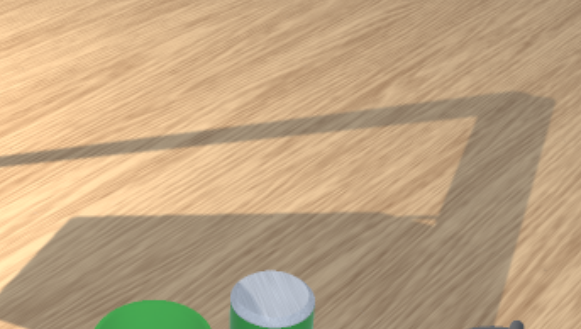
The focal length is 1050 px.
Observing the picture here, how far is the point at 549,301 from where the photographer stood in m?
0.880

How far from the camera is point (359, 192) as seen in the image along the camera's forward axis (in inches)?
39.32

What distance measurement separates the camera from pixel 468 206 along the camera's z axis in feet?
3.247

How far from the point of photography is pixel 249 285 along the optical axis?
2.177 ft

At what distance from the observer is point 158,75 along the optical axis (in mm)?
1174

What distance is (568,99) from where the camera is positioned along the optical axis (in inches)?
46.29
